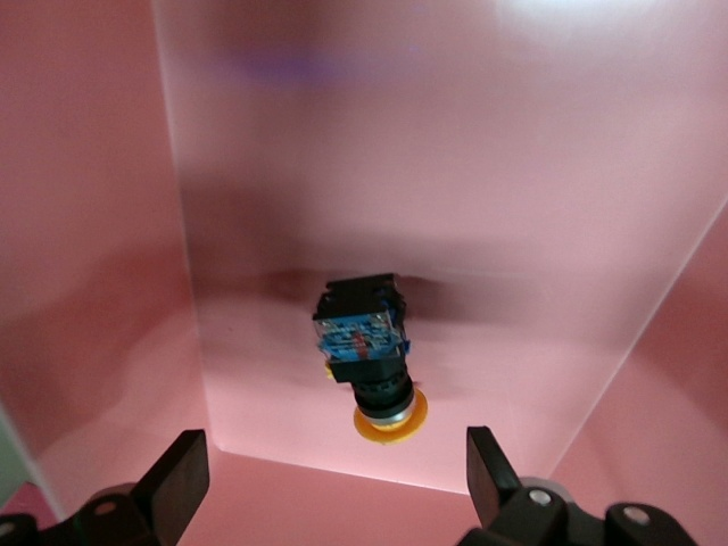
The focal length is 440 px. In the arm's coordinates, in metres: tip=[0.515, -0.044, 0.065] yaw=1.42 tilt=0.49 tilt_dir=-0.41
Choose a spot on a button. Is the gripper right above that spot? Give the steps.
Button: pixel (366, 355)
Going straight down, the gripper lands at: (352, 364)
Offset right in the image ≈ 0.006 m
Offset up in the image ≈ 0.006 m
Image right, in the arm's axes = (cos(yaw), sin(yaw)) = (cos(1.42), sin(1.42)) = (0.150, 0.989)
Image up, in the arm's axes = (-sin(yaw), cos(yaw)) = (-0.989, 0.150)
Move = offset right × image right + offset up × image up = 0.006 × (0.150, 0.989) + 0.006 × (-0.989, 0.150) = (-0.005, 0.007) m
Goal = tip + move = (0.515, -0.044) + (-0.005, 0.007) = (0.510, -0.037) m
Distance to move = √((-0.005)² + 0.007²) = 0.009 m
Lined up (within 0.02 m)? 0.009 < 0.02, so yes
